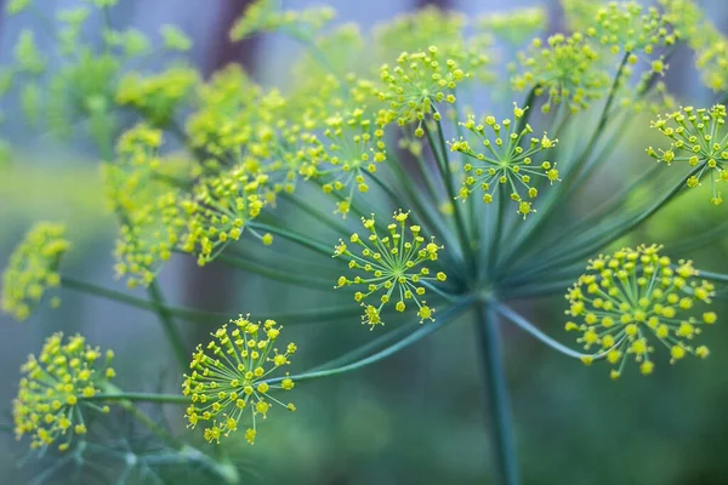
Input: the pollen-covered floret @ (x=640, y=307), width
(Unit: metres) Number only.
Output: 0.023
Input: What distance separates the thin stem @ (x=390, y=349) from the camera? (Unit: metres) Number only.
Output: 0.200
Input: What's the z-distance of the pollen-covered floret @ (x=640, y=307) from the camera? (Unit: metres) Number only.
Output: 0.182
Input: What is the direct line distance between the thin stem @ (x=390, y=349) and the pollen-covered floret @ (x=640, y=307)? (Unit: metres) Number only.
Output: 0.044
